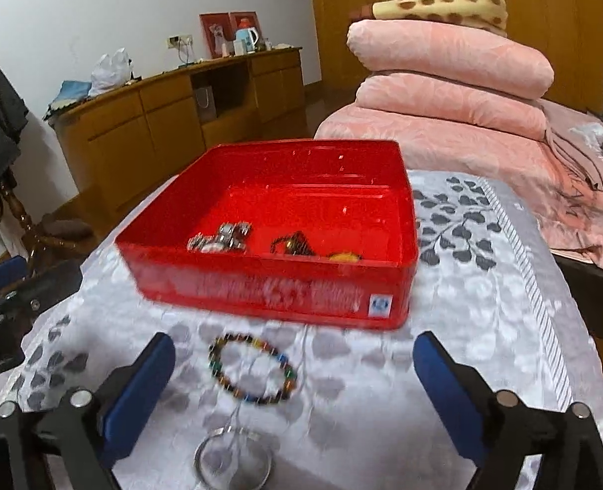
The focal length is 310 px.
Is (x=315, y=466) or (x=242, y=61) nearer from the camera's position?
(x=315, y=466)

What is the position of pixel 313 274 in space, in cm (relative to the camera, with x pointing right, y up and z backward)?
(0.8, -1.9, -19.5)

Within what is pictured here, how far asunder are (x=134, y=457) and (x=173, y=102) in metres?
1.827

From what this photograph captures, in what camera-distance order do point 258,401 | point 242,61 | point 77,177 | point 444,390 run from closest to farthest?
point 444,390, point 258,401, point 77,177, point 242,61

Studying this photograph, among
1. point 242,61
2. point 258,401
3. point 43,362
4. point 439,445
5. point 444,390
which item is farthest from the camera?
point 242,61

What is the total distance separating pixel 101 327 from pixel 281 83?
2.577 m

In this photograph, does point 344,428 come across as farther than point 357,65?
No

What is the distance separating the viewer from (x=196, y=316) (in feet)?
0.807

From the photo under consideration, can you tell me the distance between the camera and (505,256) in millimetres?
261

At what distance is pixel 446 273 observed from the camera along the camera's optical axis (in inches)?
10.08

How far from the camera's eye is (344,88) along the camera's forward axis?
3603mm

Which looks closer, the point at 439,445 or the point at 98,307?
the point at 439,445

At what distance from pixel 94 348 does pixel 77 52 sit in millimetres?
2003

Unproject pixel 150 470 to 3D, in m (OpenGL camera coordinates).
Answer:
(-0.097, -0.145, -0.138)

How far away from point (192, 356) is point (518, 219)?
1.259 ft

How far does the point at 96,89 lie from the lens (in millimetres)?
1239

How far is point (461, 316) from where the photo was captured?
21.6cm

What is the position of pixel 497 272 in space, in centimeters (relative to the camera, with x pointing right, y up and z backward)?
(18.6, -2.5, -24.6)

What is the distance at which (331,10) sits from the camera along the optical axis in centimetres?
300.6

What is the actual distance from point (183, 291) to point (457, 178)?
386mm

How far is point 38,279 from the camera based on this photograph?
10.8cm

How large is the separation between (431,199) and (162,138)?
1.638m

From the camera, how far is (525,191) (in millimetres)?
584
